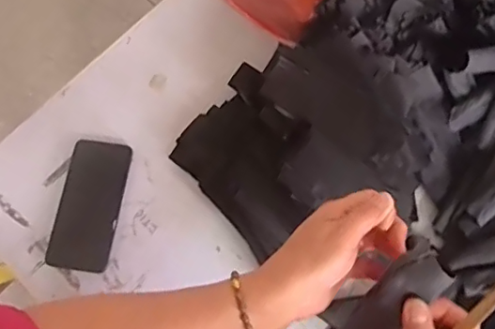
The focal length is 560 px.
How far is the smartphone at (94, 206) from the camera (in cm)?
73.0
